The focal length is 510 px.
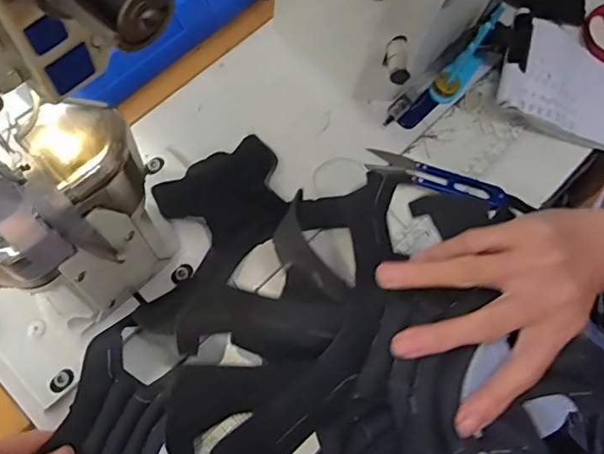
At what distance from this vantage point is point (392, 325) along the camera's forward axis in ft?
0.91

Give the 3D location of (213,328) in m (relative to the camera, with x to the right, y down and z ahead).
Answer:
(-0.050, 0.057, 0.286)

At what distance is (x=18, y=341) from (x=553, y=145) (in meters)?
0.48

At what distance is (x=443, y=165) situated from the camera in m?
0.47

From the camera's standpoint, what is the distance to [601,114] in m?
0.49

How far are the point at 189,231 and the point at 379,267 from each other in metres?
0.18

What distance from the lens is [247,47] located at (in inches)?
18.95

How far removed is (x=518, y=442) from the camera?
0.26 m

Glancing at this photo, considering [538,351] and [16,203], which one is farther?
[538,351]

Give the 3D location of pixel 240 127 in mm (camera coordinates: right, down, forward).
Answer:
(-54, -86, 449)

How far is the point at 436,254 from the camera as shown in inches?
11.65

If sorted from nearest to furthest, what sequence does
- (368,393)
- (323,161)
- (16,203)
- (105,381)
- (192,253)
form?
(16,203), (368,393), (105,381), (192,253), (323,161)

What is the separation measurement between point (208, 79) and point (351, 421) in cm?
32.7

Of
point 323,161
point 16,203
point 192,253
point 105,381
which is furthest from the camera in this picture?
point 323,161

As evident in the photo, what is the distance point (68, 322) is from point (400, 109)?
1.073ft

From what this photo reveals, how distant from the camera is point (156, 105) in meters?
0.45

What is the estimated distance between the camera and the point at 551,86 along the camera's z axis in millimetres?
483

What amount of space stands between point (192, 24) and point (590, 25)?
0.40 meters

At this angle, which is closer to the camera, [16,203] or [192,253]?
[16,203]

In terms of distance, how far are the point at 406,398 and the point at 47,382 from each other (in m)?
0.26

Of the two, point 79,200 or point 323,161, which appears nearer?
point 79,200

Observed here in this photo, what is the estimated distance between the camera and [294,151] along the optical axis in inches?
17.65

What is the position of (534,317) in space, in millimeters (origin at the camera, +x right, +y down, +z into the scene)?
(119, 47, 271)
